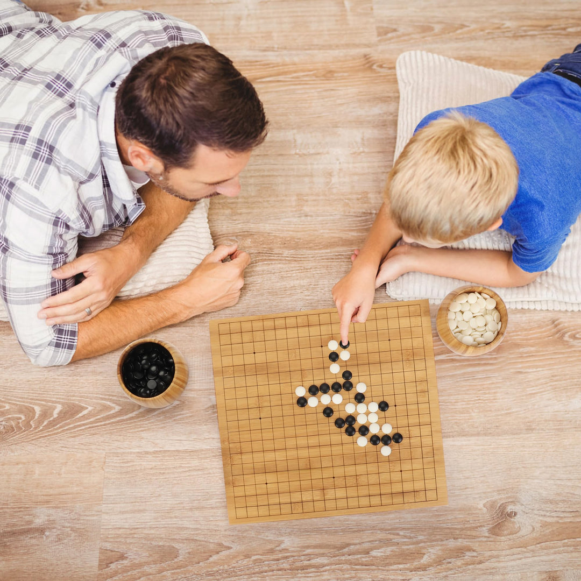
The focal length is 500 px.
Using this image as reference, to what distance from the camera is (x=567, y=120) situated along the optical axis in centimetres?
108

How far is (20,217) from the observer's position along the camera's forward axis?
946 mm

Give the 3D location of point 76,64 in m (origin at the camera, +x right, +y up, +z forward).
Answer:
(-0.43, 0.45, 1.00)

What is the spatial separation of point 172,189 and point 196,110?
197 mm

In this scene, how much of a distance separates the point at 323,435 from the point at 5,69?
1.01 meters

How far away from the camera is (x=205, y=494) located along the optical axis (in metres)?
1.15

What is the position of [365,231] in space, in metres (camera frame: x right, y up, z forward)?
(0.19, 0.15, 1.28)

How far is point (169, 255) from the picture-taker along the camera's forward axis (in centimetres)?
124

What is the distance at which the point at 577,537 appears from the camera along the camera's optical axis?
1.14 m

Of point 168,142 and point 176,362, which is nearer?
point 168,142

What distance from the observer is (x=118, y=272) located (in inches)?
44.6

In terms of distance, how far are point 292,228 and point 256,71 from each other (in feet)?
1.56

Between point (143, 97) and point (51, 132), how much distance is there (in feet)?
0.72

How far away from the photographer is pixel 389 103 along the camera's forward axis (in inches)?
53.9

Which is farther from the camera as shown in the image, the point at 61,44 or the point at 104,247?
the point at 104,247

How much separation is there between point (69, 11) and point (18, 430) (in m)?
1.17

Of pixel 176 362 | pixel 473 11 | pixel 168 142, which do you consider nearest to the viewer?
pixel 168 142

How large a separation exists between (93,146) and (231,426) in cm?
67

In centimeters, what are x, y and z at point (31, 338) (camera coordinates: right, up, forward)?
(-56, -10, 108)

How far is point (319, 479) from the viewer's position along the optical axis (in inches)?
43.9

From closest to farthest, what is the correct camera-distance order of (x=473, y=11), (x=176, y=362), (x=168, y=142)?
(x=168, y=142), (x=176, y=362), (x=473, y=11)

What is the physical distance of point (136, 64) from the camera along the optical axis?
92cm
